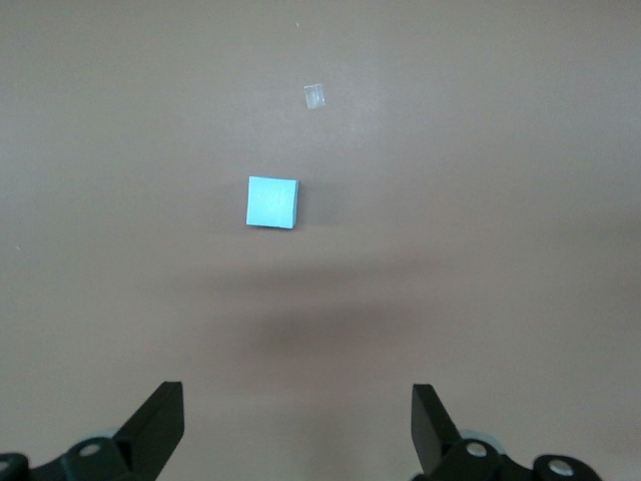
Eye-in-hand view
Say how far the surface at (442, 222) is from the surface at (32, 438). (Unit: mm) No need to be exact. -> 717 millimeters
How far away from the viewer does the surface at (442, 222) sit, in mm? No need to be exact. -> 553 millimeters
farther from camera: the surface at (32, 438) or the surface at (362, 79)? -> the surface at (32, 438)
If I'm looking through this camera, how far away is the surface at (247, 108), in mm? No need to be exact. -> 522 millimeters
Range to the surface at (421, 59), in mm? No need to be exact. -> 511 millimeters
